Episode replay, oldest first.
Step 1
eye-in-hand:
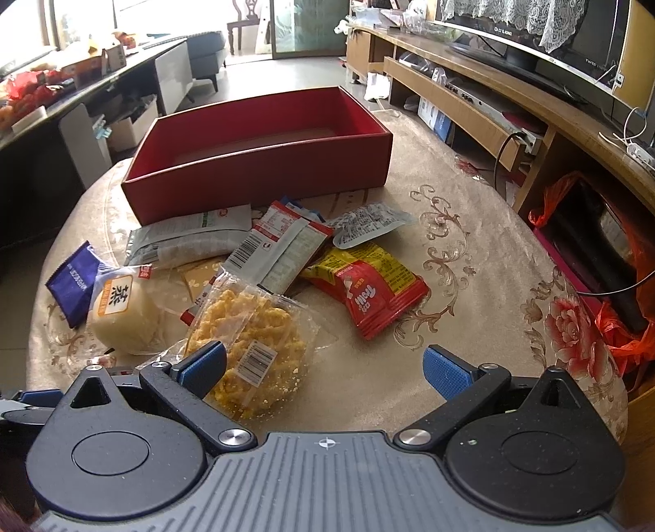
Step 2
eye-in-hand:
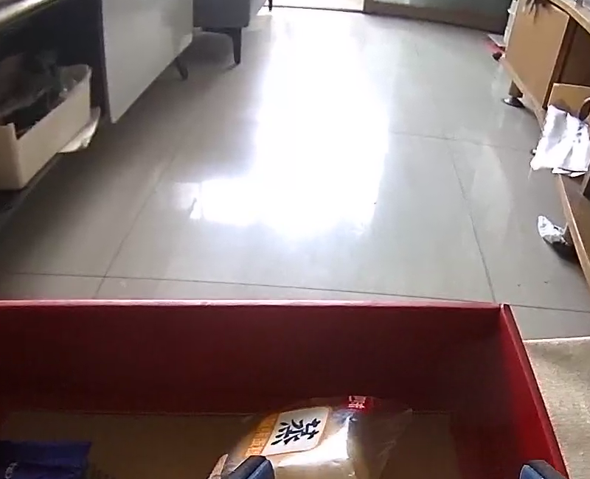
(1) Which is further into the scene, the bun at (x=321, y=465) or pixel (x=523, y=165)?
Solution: pixel (x=523, y=165)
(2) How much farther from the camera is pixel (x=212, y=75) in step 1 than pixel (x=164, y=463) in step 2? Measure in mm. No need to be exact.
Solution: 1085 millimeters
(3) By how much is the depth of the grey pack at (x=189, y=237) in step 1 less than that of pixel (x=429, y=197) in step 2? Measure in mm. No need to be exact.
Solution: 715 millimeters
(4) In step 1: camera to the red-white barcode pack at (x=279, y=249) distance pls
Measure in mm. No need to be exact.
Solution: 239 millimeters
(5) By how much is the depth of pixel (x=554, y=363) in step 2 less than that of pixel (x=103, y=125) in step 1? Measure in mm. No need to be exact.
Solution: 260 millimeters
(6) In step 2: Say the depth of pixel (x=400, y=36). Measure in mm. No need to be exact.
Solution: 1973 millimeters
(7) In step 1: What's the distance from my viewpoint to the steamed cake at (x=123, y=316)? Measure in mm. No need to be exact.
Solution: 183 millimeters
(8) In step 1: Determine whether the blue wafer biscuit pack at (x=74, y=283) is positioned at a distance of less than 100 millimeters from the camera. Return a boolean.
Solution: false
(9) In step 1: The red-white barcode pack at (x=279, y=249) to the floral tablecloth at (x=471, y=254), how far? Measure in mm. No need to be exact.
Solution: 177 millimeters
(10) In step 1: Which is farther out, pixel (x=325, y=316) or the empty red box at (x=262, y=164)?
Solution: the empty red box at (x=262, y=164)
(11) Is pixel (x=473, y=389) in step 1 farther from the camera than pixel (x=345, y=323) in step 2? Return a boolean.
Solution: false
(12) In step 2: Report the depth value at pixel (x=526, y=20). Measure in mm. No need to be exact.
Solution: 1240 millimeters
